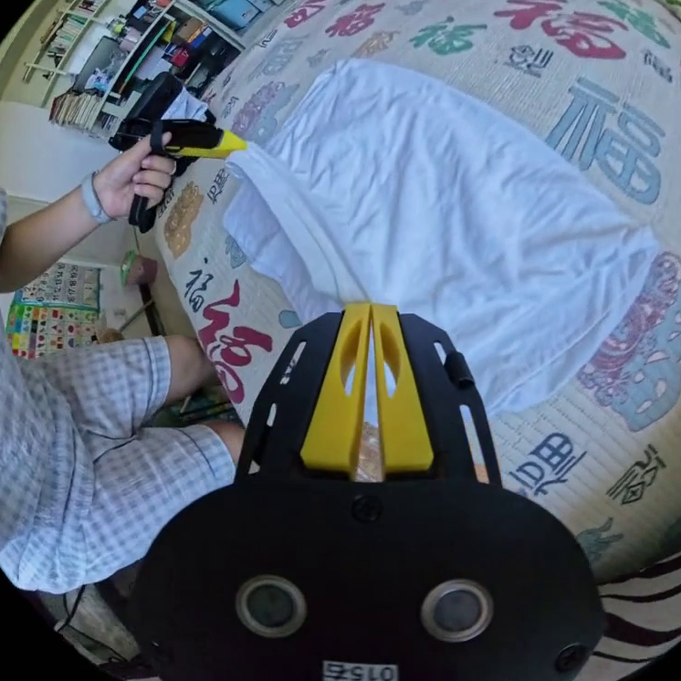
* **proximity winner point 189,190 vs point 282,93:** point 282,93
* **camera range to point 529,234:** 7.0 inches
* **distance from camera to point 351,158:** 10.5 inches
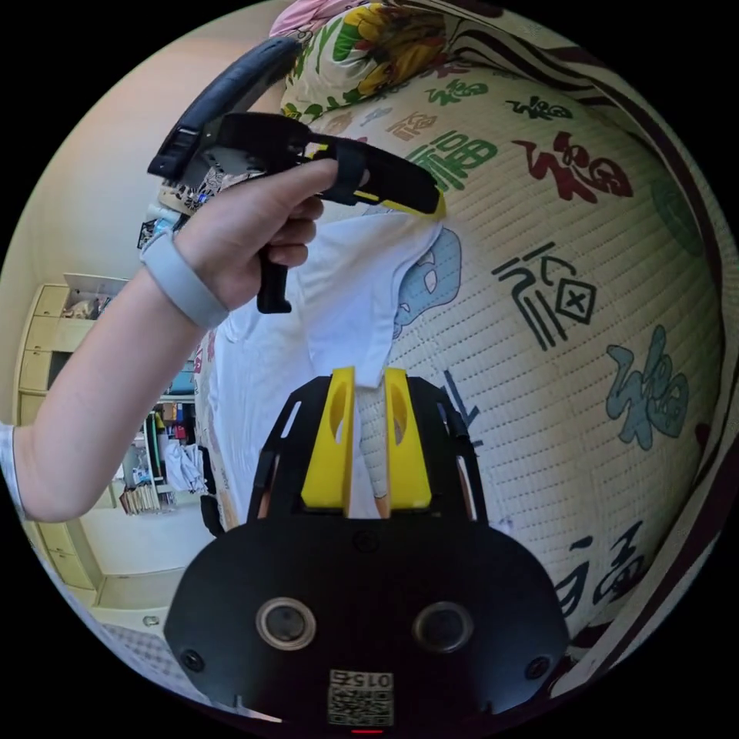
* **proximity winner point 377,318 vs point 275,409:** point 377,318
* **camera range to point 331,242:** 9.6 inches
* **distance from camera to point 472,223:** 5.7 inches
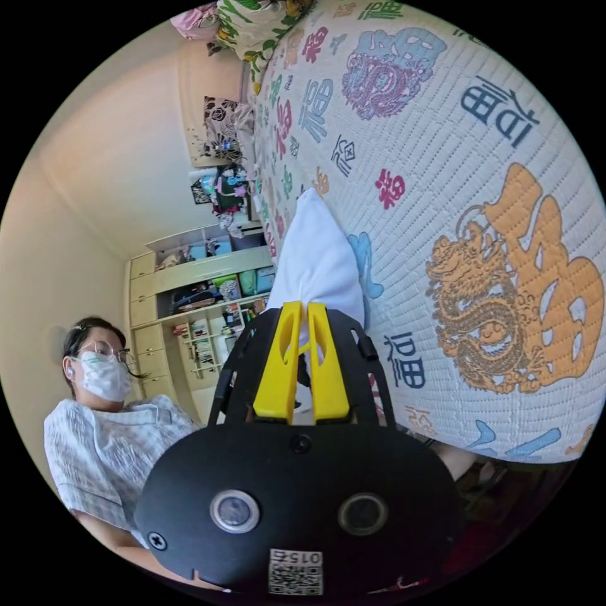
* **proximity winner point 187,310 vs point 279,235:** point 279,235
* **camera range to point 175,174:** 55.7 inches
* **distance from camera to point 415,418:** 8.3 inches
